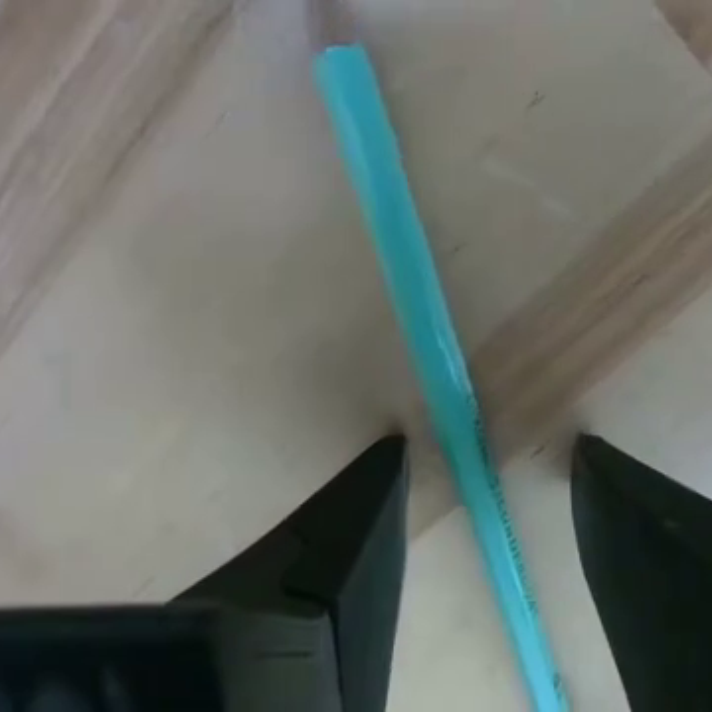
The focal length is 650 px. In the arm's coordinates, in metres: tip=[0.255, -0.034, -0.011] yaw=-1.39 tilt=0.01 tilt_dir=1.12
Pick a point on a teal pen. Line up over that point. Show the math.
Teal pen: pixel (412, 339)
Where the gripper would land: (501, 458)
Gap right in the image: about -0.014 m
Gap up in the image: about 0.021 m
Image right, in the arm's axes = (cos(yaw), sin(yaw)) = (cos(-1.39), sin(-1.39)) = (0.180, -0.984)
Image up, in the arm's axes = (-sin(yaw), cos(yaw)) = (0.984, 0.180)
Move = gap right * image right + gap up * image up = -0.014 * (0.180, -0.984) + 0.021 * (0.984, 0.180) = (0.018, 0.018) m
Goal = tip + move = (0.255, -0.034) + (0.018, 0.018) = (0.273, -0.016) m
Distance to move = sqrt(0.018^2 + 0.018^2) = 0.025 m
Lined up before the move (within 0.02 m)? 0.025 >= 0.02, so no
